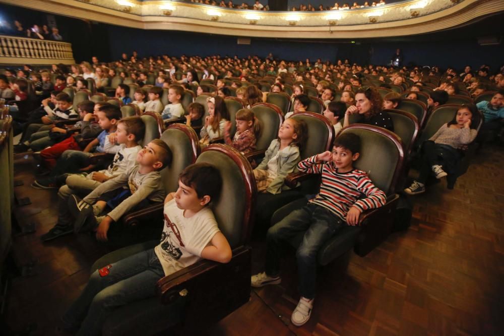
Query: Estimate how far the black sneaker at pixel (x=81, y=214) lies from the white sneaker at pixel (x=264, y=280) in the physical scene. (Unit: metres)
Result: 1.0m
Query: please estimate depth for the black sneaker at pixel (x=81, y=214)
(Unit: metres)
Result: 1.4m
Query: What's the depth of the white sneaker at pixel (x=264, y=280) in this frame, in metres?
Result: 1.7m
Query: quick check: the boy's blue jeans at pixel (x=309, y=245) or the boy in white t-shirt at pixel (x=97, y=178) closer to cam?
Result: the boy's blue jeans
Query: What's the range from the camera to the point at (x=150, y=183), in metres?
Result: 1.6m
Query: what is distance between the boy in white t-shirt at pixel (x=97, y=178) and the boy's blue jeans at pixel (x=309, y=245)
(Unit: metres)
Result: 1.4m
